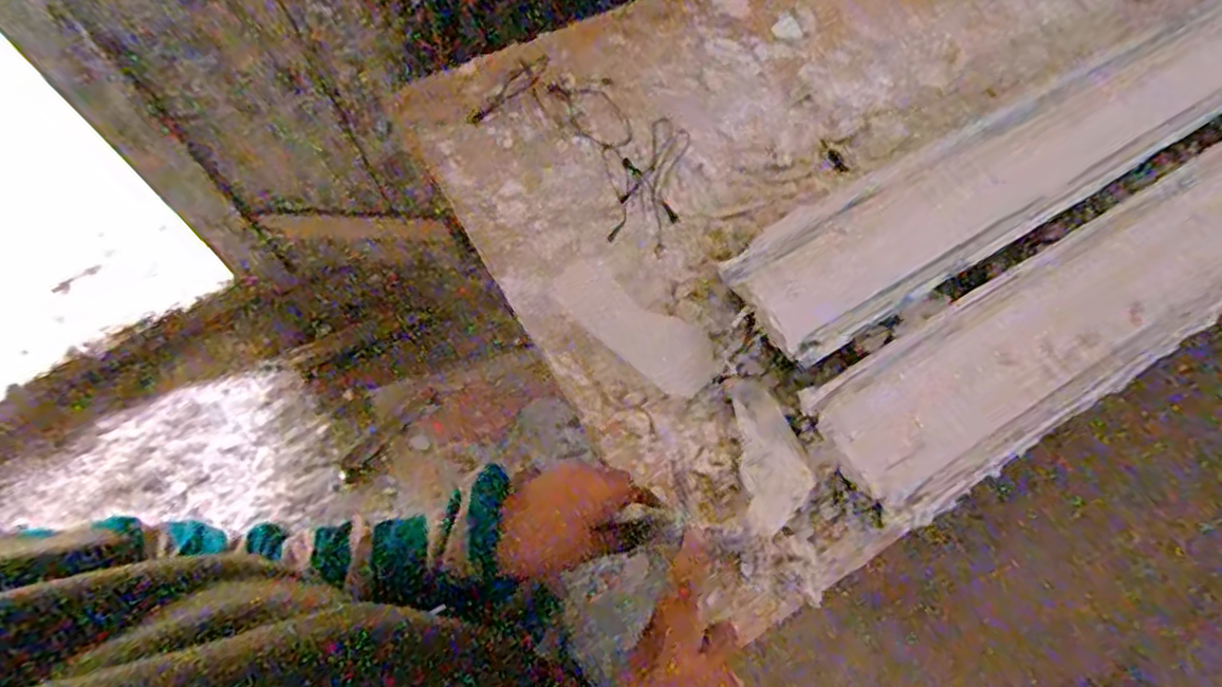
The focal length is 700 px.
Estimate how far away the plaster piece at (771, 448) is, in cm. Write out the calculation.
Edge pixels: (748, 378), (770, 537)
Actual span: about 12.5 cm
Span in the image = sqrt((770 - 748)^2 + (537 - 378)^2) = 161 px
Distance = focal length * actual span / span in the image = 700 * 12.5 / 161 = 54.3 cm
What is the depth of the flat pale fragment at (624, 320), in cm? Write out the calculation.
Edge pixels: (565, 269), (710, 382)
Actual span: about 15.4 cm
Span in the image = sqrt((710 - 565)^2 + (382 - 269)^2) = 184 px
Distance = focal length * actual span / span in the image = 700 * 15.4 / 184 = 58.6 cm
